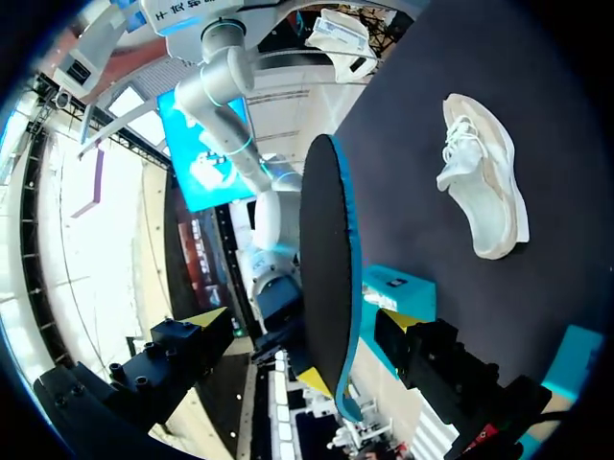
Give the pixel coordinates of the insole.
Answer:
[325,268]

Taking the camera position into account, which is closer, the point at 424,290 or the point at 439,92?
the point at 439,92

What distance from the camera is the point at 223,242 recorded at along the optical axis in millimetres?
6838

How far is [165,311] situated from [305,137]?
640.0cm

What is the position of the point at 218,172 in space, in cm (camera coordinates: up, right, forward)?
(48.4, -67.3, 142.8)

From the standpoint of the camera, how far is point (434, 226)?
1.450 ft

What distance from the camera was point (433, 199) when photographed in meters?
0.423

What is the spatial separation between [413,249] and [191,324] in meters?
0.610

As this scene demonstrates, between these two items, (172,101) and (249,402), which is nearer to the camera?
(172,101)

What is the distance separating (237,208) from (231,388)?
700.1 cm

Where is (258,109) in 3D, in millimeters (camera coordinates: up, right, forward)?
(2552, -940, 3488)

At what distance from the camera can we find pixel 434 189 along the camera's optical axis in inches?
16.18

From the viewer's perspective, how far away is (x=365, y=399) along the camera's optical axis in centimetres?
375.0

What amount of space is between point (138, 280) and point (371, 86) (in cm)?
618.4

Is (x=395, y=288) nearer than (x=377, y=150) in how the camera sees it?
Yes

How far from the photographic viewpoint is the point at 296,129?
187.33 inches

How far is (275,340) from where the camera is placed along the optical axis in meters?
0.203

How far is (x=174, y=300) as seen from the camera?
5.300 m
